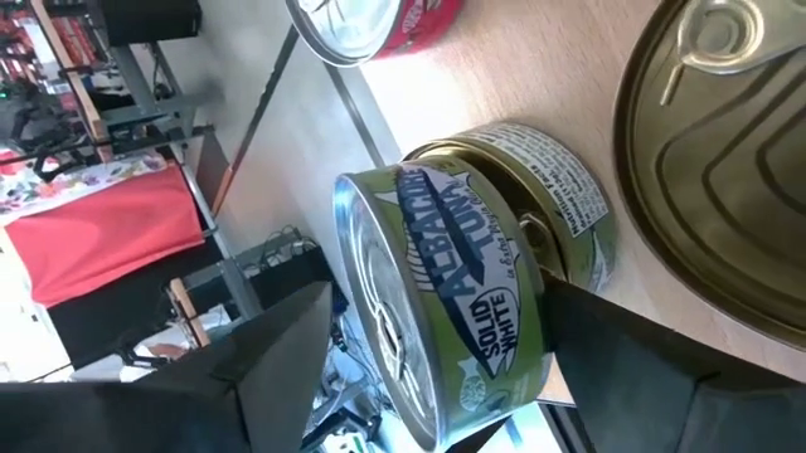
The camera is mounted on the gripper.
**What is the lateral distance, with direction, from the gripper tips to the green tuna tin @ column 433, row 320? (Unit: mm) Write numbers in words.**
Left: four millimetres

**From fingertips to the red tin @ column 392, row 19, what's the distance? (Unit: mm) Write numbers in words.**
Ninety-four millimetres

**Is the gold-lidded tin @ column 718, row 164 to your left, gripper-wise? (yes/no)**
No

